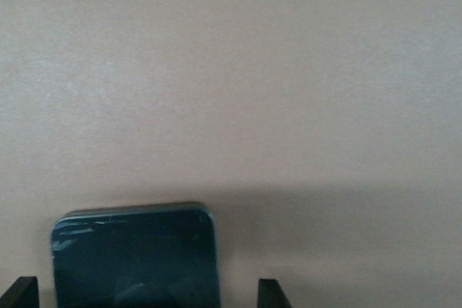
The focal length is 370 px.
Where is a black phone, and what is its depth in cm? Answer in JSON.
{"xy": [138, 256], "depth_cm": 16.5}
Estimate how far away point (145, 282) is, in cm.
16.5
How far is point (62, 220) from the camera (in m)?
0.162
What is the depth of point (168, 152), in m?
0.178
